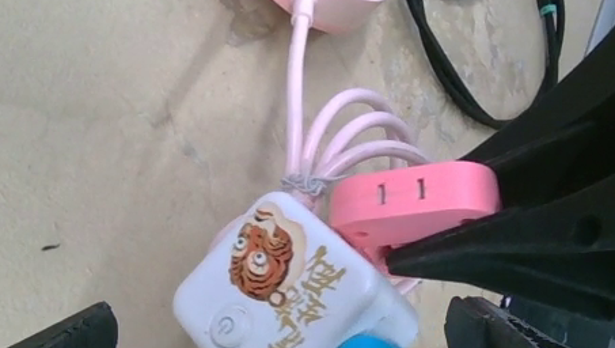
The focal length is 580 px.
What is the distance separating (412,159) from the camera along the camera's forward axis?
0.858ft

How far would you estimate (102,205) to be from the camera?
27.1 cm

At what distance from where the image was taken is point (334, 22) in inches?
12.85

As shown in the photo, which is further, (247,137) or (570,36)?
(570,36)

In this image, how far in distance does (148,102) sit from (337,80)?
11.9 cm

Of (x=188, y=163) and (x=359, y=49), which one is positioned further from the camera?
(x=359, y=49)

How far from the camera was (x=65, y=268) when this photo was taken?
258 mm

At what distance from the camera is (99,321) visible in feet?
0.427

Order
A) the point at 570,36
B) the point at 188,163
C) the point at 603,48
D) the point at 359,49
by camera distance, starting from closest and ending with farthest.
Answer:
the point at 603,48
the point at 188,163
the point at 359,49
the point at 570,36

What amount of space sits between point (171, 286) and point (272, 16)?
16.3 centimetres

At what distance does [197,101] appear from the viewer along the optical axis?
30.7 cm

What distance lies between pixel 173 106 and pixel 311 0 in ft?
0.292

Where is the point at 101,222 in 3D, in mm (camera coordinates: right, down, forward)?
(-95, 23, 270)

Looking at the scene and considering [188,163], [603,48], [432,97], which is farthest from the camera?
[432,97]

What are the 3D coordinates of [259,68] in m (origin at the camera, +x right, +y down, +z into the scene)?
(-0.026, -0.058, 0.331)

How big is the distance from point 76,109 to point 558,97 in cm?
20.8

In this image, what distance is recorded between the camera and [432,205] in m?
0.179

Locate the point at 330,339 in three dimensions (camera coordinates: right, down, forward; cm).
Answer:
(0.7, 4.9, 17.0)

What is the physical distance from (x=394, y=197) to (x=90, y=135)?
0.159 meters

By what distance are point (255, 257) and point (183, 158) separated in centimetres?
12.3

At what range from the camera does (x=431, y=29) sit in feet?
1.351

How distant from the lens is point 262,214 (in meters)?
0.194

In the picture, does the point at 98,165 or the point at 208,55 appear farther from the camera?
the point at 208,55
